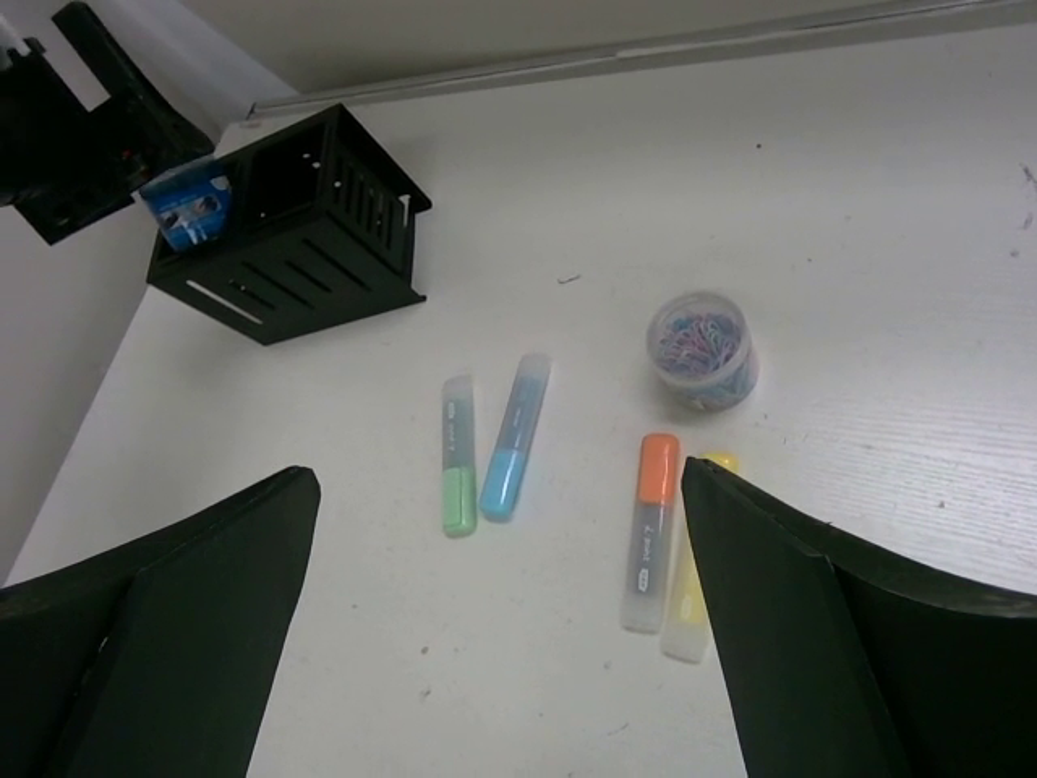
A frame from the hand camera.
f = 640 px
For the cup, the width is 0.057 m.
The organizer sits 0.455 m from the camera.
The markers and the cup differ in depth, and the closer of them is the cup.
